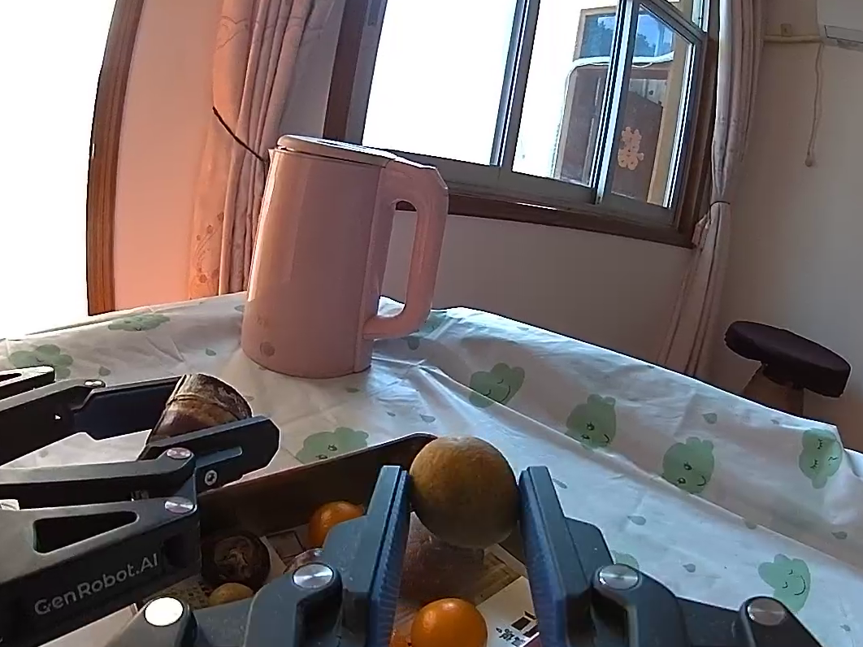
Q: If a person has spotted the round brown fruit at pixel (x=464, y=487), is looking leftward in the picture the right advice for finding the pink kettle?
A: yes
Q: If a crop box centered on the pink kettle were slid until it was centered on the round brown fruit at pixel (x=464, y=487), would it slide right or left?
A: right
